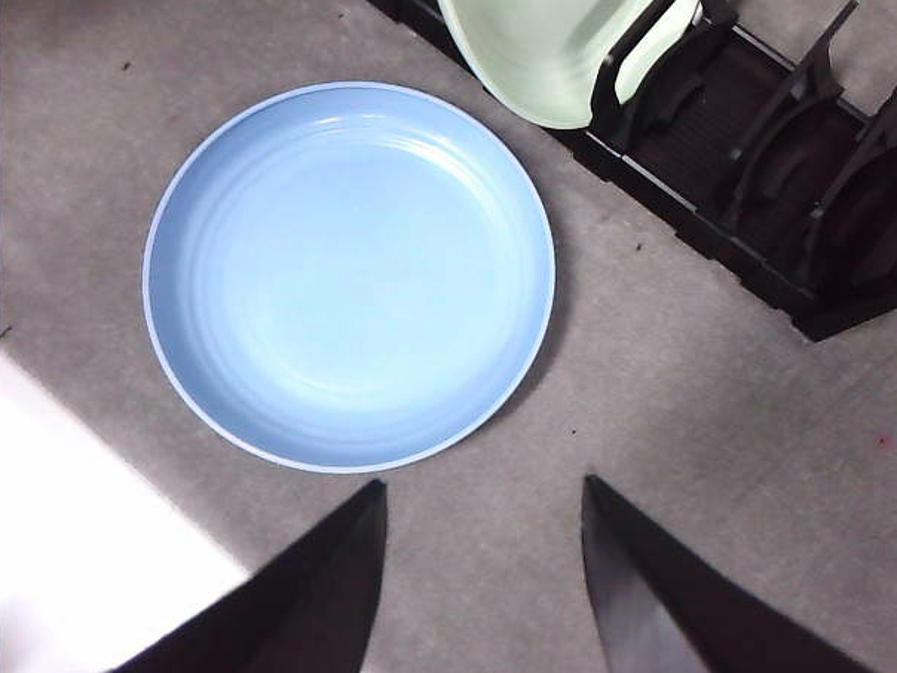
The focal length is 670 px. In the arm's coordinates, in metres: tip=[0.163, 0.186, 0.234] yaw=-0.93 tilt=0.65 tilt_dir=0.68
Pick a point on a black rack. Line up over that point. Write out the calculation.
Black rack: at (790, 186)
Where the gripper would land: (490, 519)
Error right in the image ≈ 0.160 m
Error up in the image ≈ 0.176 m
Image right, in the arm's axes = (cos(yaw), sin(yaw)) = (cos(-0.93), sin(-0.93)) = (0.598, -0.802)
Image up, in the arm's axes = (-sin(yaw), cos(yaw)) = (0.802, 0.598)
Move = error right × image right + error up × image up = 0.160 × (0.598, -0.802) + 0.176 × (0.802, 0.598) = (0.237, -0.023) m
New position = tip + move = (0.163, 0.186) + (0.237, -0.023) = (0.400, 0.163) m
Distance to move = √(0.237² + (-0.023)²) = 0.238 m
Lined up before moving (within 0.02 m)? 0.238 ≥ 0.02, so no
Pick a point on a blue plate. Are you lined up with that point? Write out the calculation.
Blue plate: at (348, 268)
Where the gripper would land: (490, 519)
Error right in the image ≈ -0.076 m
Error up in the image ≈ 0.127 m
Image right, in the arm's axes = (cos(yaw), sin(yaw)) = (cos(-0.93), sin(-0.93)) = (0.598, -0.802)
Image up, in the arm's axes = (-sin(yaw), cos(yaw)) = (0.802, 0.598)
Move = error right × image right + error up × image up = -0.076 × (0.598, -0.802) + 0.127 × (0.802, 0.598) = (0.056, 0.137) m
New position = tip + move = (0.163, 0.186) + (0.056, 0.137) = (0.219, 0.323) m
Distance to move = √(0.056² + 0.137²) = 0.148 m
Lined up (within 0.02 m)? 0.148 ≥ 0.02, so no
